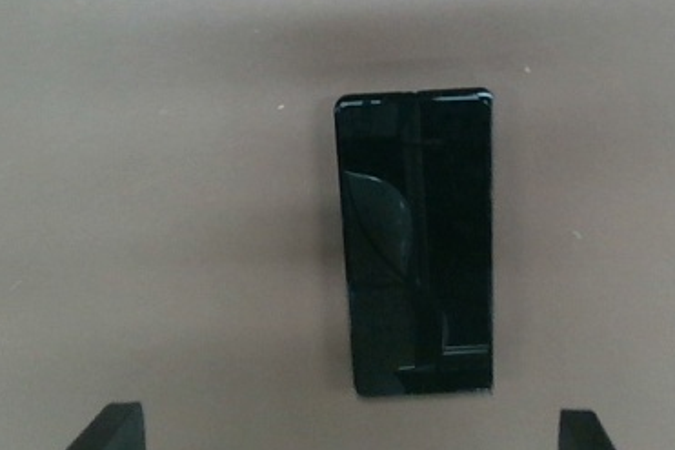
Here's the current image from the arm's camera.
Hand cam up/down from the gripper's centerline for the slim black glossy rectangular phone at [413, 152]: Up.
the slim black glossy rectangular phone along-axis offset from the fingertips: 16cm.
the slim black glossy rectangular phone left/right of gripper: Right.
